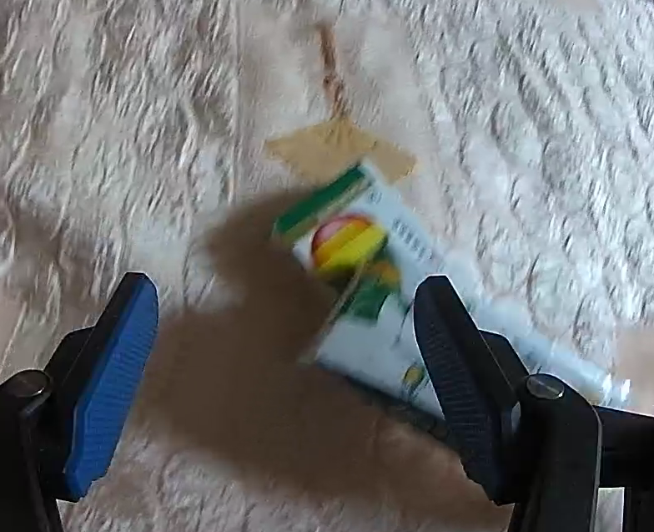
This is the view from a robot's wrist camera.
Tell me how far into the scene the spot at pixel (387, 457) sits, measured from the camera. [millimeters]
~207 millimeters.
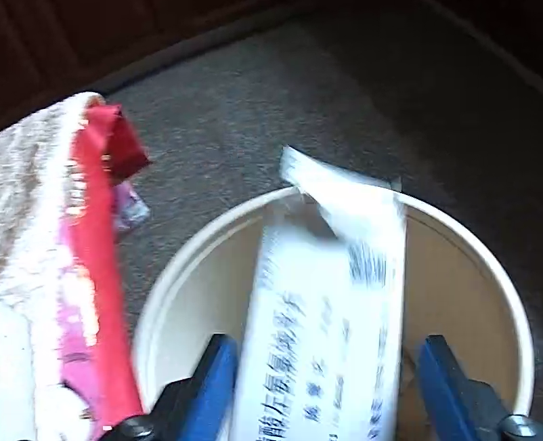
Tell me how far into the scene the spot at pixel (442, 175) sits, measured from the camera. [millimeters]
~881 millimeters.
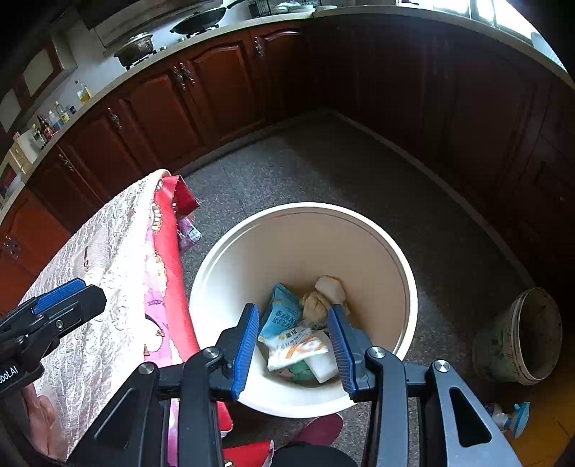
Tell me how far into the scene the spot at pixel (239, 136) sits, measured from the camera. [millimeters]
~1226 millimeters.
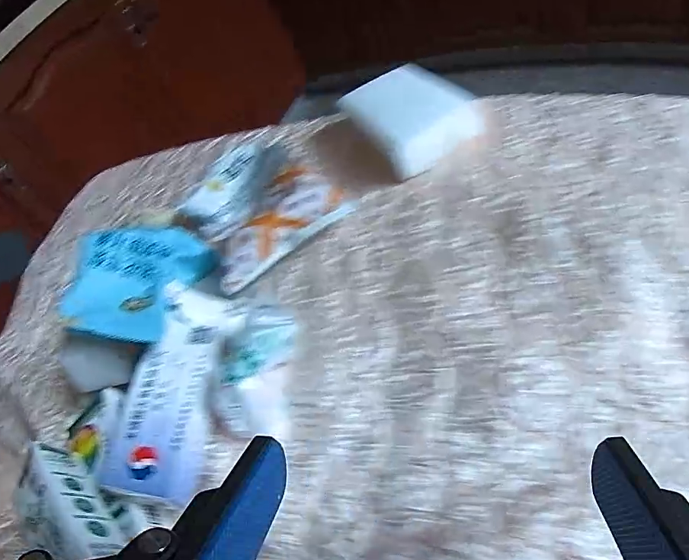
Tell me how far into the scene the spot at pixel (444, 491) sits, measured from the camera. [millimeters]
~171 millimeters.
